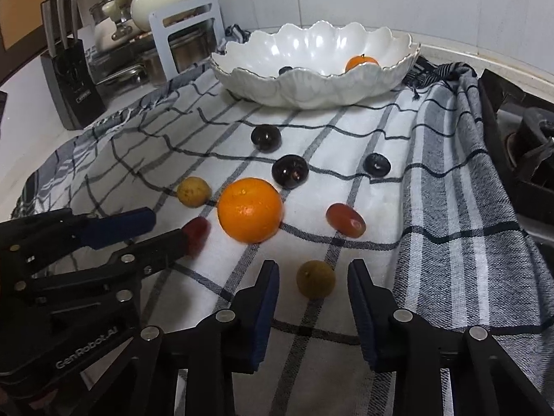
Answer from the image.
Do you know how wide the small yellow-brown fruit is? 2.2 centimeters
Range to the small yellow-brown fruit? 13.4 centimeters
